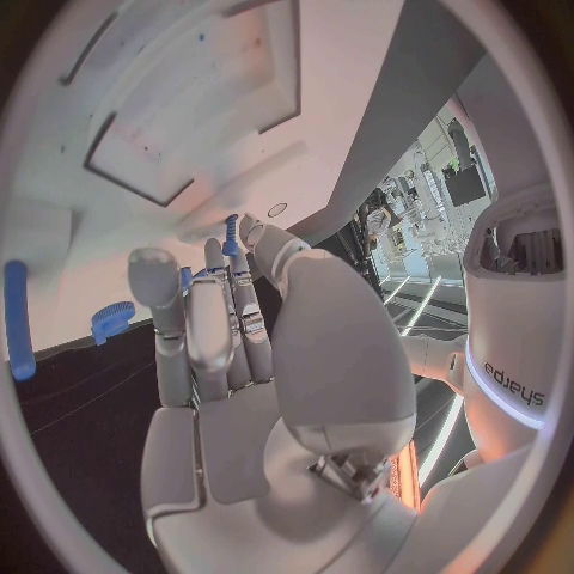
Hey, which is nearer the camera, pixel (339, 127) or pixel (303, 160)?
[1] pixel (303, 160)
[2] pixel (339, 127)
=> 2
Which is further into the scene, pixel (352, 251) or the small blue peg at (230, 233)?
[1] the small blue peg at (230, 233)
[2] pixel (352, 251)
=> 2
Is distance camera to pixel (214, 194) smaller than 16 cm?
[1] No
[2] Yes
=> 2
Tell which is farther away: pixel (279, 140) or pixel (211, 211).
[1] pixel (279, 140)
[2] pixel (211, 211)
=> 2
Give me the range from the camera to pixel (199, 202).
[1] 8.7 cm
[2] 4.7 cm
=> 1
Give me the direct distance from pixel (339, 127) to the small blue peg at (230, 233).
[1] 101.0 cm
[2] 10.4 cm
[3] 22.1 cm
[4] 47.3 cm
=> 2
